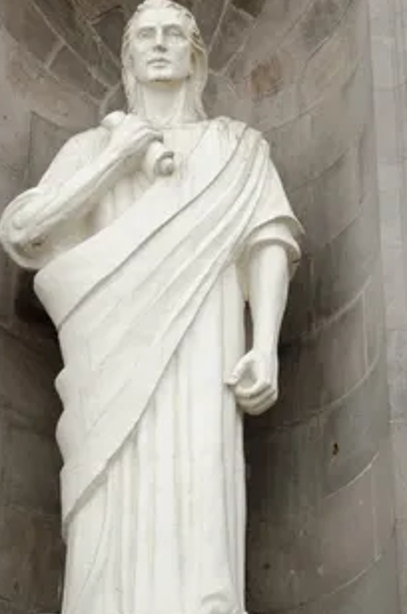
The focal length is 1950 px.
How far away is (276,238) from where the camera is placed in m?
9.14

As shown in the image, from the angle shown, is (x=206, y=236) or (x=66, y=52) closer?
(x=206, y=236)

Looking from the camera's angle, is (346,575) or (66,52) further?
(66,52)

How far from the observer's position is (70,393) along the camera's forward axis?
8.67m

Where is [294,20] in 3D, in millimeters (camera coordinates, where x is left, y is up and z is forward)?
(-527, 1655, 11218)

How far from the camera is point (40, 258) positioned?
30.1 ft

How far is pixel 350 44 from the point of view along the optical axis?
34.9 feet

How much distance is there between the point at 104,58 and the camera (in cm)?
1150

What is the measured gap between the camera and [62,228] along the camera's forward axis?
9150 millimetres

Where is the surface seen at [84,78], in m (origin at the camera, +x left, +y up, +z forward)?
(0.70, 1.34, 11.39)

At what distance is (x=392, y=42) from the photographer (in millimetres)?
10113

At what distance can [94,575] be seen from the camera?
26.7ft

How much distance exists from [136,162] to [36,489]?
1.69 meters

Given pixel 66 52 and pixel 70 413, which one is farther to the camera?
pixel 66 52

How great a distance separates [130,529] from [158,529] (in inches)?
5.0

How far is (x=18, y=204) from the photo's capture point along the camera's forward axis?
9176mm

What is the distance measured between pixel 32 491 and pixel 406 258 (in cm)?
216

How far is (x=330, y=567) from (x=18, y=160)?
2.96 m

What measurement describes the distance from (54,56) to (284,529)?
3335mm

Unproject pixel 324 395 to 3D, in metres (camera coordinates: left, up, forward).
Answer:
(-0.59, -0.44, 9.67)

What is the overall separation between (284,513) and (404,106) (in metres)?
2.12
